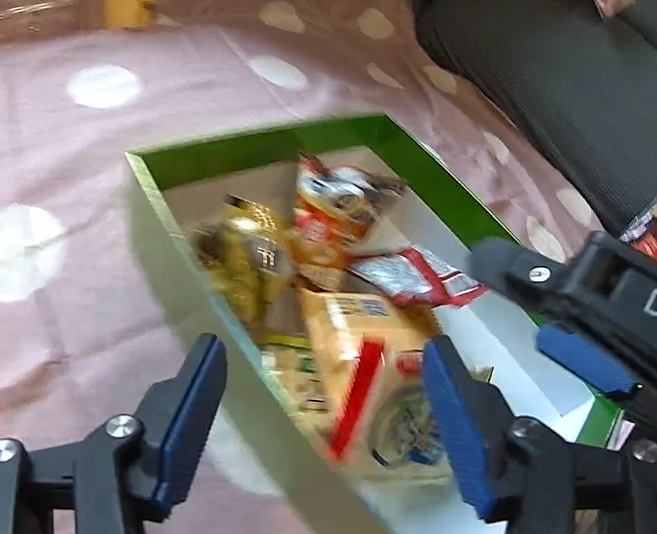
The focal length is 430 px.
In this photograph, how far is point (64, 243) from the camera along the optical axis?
0.228 metres

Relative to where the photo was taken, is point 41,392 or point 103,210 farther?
point 103,210

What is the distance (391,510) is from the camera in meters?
0.201

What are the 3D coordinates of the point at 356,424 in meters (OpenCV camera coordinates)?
(0.012, 0.071, 0.184)

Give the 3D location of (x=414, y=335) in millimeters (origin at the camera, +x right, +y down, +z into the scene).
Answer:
(44, 36, 216)

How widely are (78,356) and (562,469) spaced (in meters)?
0.217

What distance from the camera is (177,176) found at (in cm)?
23.1

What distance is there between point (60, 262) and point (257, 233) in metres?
0.126

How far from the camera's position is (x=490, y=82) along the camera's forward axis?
0.669 metres

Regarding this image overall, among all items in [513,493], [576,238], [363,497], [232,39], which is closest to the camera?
[513,493]

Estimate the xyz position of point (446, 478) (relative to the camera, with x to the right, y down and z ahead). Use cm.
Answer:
(6.8, 12.4, 21.9)

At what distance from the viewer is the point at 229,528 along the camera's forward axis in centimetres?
17.1

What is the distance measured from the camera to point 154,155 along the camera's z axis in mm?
207

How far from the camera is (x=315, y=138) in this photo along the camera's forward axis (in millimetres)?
290

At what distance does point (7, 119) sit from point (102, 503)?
1.120ft

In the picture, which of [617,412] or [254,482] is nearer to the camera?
[254,482]

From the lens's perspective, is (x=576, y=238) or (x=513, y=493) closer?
(x=513, y=493)

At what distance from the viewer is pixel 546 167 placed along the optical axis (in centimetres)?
62.8

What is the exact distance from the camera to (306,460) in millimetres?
152

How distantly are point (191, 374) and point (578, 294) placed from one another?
3.86 inches

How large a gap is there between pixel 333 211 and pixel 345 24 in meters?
0.543

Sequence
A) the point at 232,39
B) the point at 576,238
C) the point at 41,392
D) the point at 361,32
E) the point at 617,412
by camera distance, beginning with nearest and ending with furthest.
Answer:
the point at 41,392
the point at 617,412
the point at 232,39
the point at 576,238
the point at 361,32

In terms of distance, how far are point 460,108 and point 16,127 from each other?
1.967ft
